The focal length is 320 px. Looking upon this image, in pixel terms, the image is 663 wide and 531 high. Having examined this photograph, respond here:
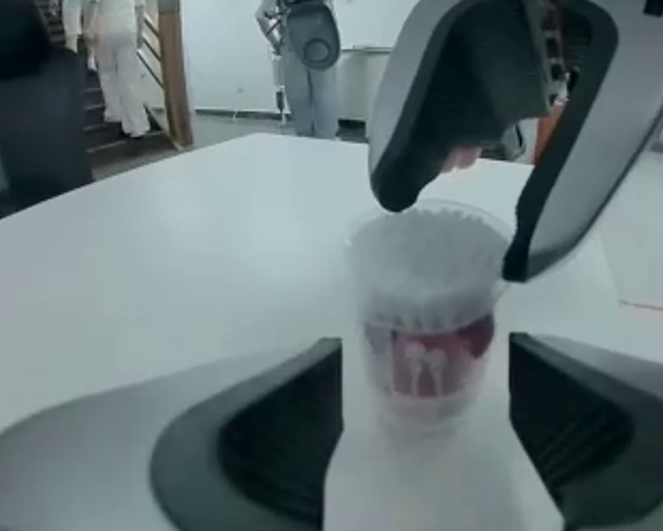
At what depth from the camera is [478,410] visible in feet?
0.480

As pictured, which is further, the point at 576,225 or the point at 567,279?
the point at 567,279

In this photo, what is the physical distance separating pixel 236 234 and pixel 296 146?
0.982 feet

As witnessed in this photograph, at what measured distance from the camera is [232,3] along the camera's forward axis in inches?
125.07

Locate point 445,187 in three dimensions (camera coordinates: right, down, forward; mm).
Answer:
(138, -93, 369)

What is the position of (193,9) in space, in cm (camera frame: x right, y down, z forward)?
(-210.8, -325.3, 358.0)

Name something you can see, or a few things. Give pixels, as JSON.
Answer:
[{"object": "white table", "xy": [125, 260]}, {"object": "cotton swab container", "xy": [422, 337]}]

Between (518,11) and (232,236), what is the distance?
282mm

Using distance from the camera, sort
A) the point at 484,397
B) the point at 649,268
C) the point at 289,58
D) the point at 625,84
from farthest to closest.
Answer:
the point at 289,58 > the point at 649,268 > the point at 484,397 > the point at 625,84

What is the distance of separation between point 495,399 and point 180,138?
3129 millimetres

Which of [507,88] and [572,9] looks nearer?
[572,9]

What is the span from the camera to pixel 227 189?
0.403m

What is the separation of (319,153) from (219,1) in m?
4.331

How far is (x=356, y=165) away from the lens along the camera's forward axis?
0.446m

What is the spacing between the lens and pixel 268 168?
46.2 cm

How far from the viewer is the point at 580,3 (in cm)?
6.9

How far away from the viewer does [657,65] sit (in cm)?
5.6

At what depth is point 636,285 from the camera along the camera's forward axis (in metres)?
1.206
